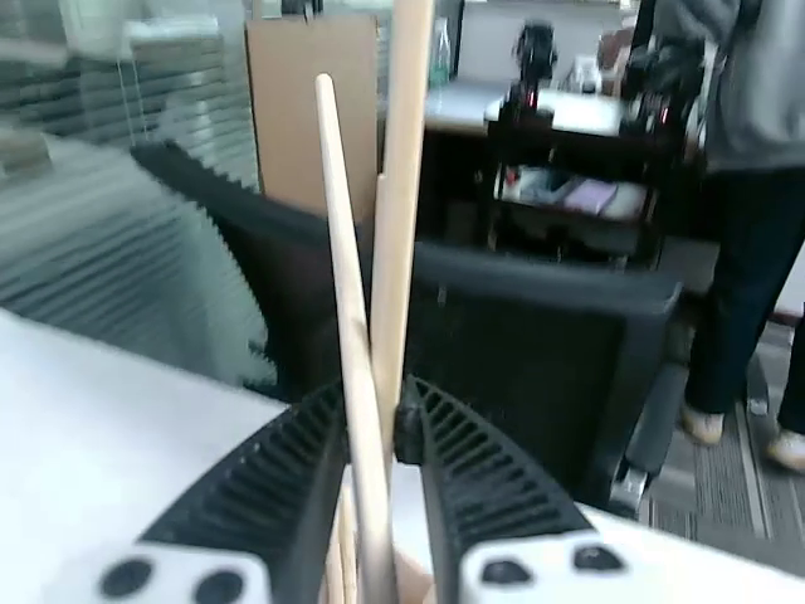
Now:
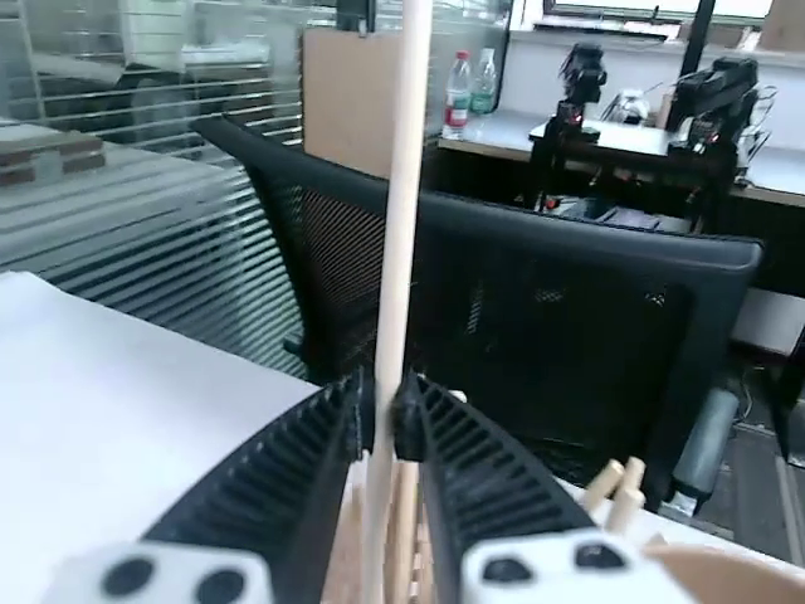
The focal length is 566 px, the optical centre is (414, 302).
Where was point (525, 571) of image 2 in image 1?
on the gripper
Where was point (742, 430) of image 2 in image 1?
hidden
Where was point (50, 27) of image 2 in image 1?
out of view
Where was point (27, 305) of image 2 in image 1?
out of view
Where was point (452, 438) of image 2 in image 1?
on the gripper
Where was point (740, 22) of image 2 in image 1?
out of view
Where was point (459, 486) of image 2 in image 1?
on the gripper
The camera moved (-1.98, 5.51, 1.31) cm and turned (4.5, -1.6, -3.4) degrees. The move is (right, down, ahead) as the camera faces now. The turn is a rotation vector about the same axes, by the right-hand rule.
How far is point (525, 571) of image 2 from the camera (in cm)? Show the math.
Match in image 1: it moves with the camera, so can't triangulate
Depth ≈ 7.5 cm
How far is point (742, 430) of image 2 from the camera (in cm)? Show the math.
Match in image 1: hidden, so can't triangulate
Depth ≈ 161.7 cm
